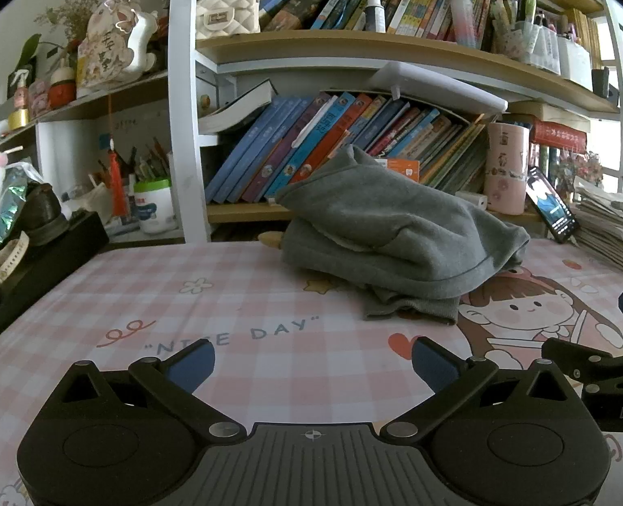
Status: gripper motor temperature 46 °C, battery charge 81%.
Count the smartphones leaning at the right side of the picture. one phone
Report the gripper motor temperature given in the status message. 46 °C
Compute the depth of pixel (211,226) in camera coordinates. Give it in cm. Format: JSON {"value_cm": 49.2}
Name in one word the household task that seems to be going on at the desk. Folding
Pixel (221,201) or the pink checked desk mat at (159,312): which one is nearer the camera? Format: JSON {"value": "pink checked desk mat at (159,312)"}
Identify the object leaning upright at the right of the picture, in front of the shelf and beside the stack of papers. It is a black smartphone with its screen lit.
